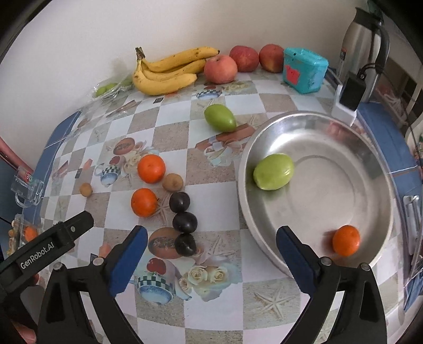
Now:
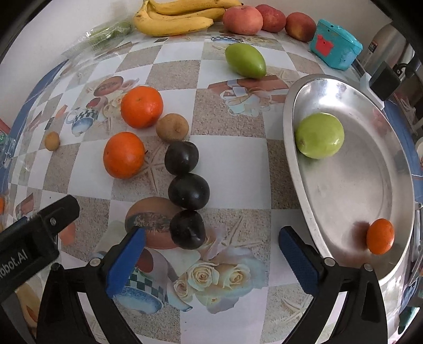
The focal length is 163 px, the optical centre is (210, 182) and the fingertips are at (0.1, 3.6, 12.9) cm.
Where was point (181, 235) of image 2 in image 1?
[179, 246]
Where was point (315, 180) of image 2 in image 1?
[274, 205]
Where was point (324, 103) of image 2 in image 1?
[281, 141]
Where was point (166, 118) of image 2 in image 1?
[168, 177]
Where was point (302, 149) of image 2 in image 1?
[259, 186]
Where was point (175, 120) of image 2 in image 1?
[173, 178]
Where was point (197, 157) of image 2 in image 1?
[188, 201]
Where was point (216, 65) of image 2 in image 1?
[200, 124]
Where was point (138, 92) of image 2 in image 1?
[148, 160]
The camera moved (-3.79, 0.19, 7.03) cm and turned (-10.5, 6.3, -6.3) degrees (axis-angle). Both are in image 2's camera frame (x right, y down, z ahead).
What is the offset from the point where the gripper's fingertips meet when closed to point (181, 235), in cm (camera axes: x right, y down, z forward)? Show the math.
Match in image 1: (179, 246)
Lens distortion: too large to triangulate
Depth ≈ 9.6 cm
Right of the camera ≈ -1.8 cm
Down from the camera ≈ 3.3 cm
From the fingertips = (right, down, depth) − fingertips = (-1.8, 3.3, 9.6) − (0.1, 3.6, 12.9) = (-1.9, -0.3, -3.3) cm
Between the fingers? maybe
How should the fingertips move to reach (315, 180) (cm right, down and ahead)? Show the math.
Match in image 1: (274, 205)
Lens distortion: too large to triangulate
Depth ≈ 12.3 cm
Right of the camera ≈ 9.3 cm
Down from the camera ≈ -0.2 cm
From the fingertips = (right, down, depth) − fingertips = (9.3, -0.2, 12.3) − (0.1, 3.6, 12.9) = (9.2, -3.8, -0.6) cm
Between the fingers? no
